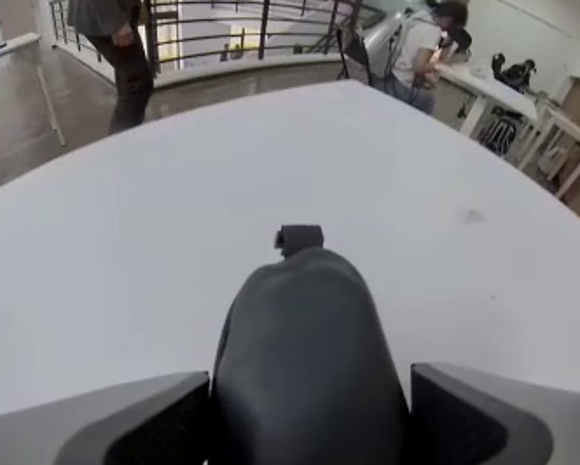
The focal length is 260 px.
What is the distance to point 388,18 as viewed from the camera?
121.1 cm

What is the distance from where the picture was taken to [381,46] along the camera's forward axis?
48.96 inches

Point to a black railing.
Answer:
(248, 20)

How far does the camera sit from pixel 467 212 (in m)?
0.307

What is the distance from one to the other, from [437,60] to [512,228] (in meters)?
1.387

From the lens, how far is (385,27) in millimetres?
1204

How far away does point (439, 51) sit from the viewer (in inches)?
46.16

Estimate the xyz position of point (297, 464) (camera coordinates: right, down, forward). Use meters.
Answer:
(0.002, 0.075, 0.068)

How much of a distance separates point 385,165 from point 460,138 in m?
0.236

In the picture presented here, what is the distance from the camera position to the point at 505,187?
0.361 m

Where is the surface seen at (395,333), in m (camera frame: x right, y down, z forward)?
(0.088, 0.083, 0.200)

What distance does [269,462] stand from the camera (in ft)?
0.228

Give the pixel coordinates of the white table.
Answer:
[163,207]

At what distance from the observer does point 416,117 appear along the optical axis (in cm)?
47.4
